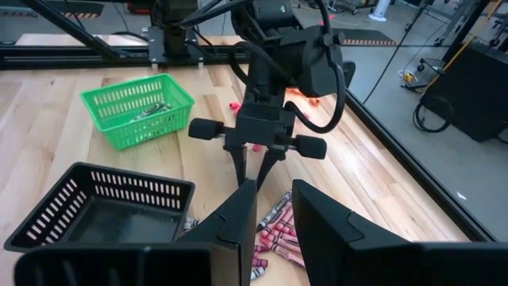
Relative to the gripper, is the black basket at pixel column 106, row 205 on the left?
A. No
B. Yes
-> B. Yes
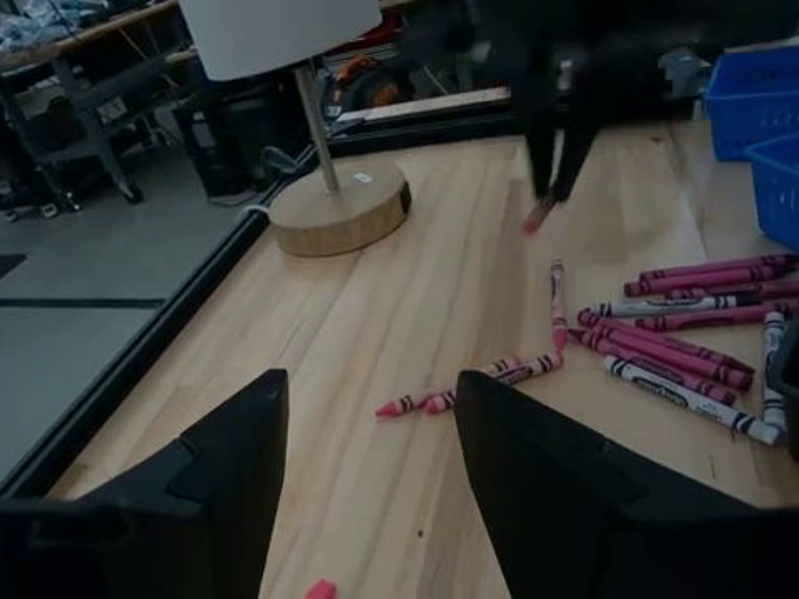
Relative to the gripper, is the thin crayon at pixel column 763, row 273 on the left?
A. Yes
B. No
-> B. No
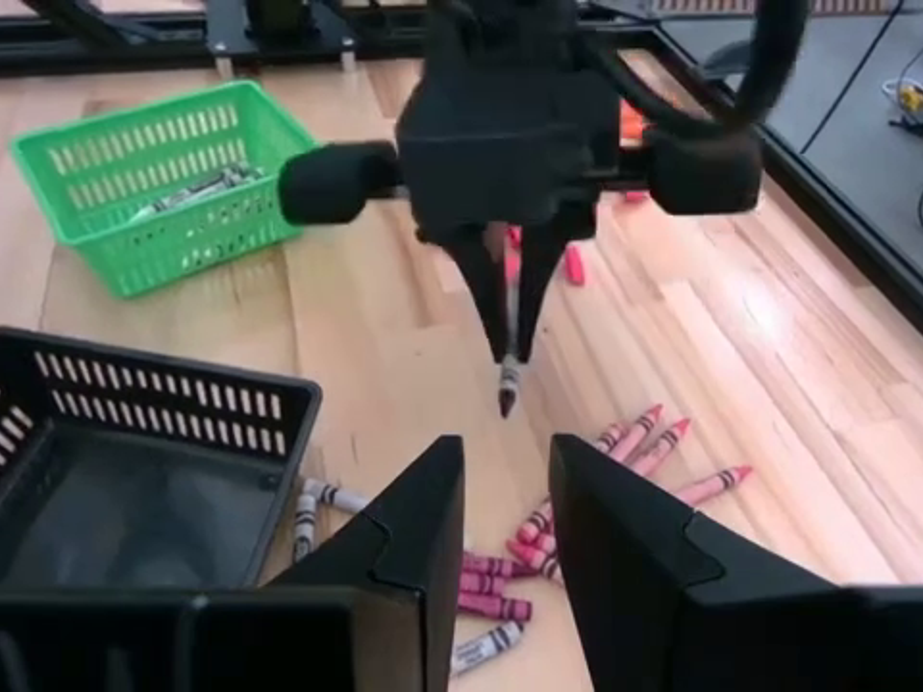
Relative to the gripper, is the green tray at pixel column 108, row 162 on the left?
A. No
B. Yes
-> B. Yes
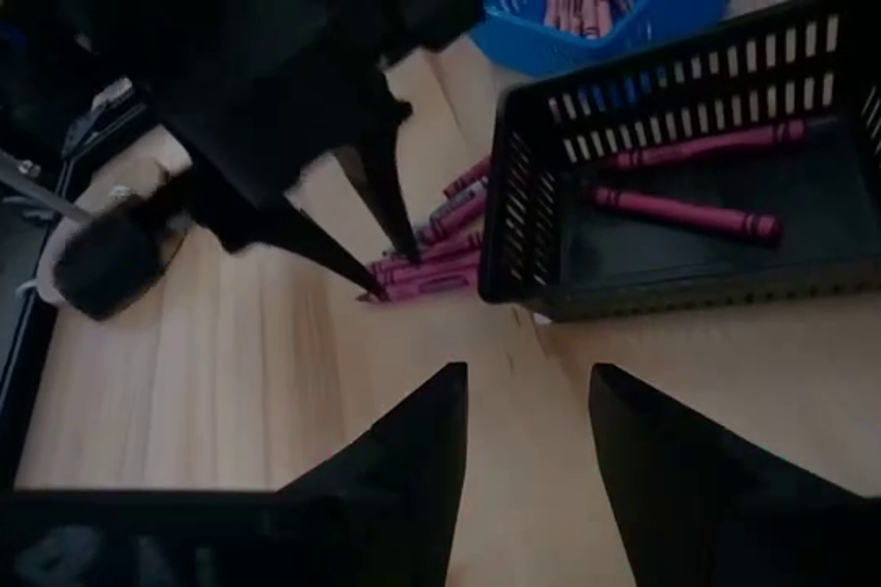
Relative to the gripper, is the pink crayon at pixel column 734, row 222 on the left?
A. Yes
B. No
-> B. No
